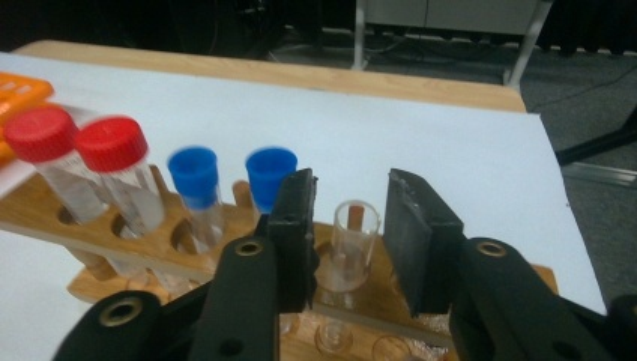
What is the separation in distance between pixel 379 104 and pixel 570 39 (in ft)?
6.32

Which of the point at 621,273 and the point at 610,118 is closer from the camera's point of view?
the point at 621,273

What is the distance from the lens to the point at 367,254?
9.6 centimetres

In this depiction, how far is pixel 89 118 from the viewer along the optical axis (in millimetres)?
358

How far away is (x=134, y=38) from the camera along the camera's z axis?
146.1 centimetres

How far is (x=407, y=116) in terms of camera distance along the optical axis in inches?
13.25

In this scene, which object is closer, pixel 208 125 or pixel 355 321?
pixel 355 321

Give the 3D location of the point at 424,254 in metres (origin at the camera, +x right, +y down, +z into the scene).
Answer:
(0.024, 0.017, 0.073)

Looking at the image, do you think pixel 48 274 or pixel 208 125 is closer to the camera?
pixel 48 274

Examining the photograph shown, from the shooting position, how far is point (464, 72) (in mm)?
1639

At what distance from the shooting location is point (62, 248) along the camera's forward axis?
235mm

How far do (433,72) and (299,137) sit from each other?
155.0cm

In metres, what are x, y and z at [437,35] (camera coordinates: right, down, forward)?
(0.702, -0.847, 1.886)

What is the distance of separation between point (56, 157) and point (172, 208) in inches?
1.79

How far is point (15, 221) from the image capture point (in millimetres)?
143

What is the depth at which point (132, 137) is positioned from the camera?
0.11m

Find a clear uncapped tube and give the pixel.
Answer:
(353, 244)

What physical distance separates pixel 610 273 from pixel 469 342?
42.57 inches
